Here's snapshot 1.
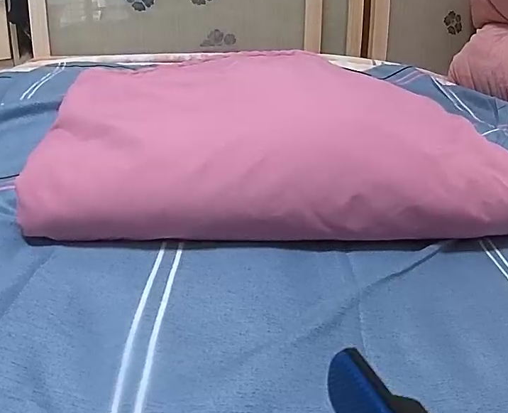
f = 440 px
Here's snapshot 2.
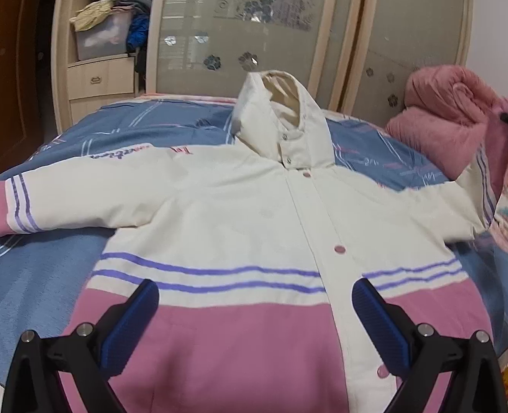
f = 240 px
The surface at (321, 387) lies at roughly 14.8 centimetres from the camera.
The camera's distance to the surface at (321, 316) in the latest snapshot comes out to 20.3 centimetres.
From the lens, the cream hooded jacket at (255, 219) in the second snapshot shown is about 31.1 centimetres away.
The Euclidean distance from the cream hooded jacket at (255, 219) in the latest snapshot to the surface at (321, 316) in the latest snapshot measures 15.4 centimetres.
